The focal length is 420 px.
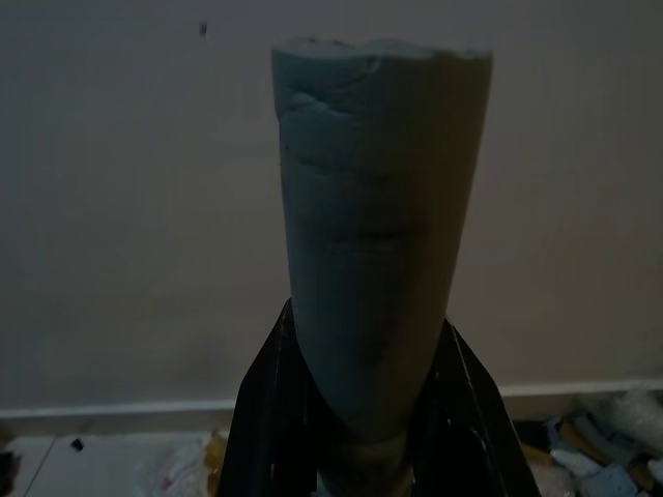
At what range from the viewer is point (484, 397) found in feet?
0.217

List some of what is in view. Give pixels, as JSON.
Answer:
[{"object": "grey broom handle", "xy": [375, 249]}]

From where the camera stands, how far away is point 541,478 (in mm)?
574

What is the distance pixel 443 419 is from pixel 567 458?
69.5 cm

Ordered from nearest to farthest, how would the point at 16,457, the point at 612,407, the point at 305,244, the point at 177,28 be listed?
the point at 305,244 < the point at 177,28 < the point at 612,407 < the point at 16,457

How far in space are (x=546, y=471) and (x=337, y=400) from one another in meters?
0.657

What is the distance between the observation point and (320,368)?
65 mm

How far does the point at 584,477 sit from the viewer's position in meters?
0.586

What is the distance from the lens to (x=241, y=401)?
6.6 cm

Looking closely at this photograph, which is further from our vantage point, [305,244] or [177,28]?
[177,28]

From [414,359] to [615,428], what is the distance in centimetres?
70.8

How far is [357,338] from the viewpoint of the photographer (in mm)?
60

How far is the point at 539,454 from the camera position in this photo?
24.02 inches

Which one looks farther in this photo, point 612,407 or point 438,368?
point 612,407

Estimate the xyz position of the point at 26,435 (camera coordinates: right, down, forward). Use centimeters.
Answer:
(-57.3, 35.1, 78.4)

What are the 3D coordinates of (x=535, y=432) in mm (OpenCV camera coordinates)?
(311, 286, 647)

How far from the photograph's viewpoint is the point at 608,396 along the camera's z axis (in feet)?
1.979
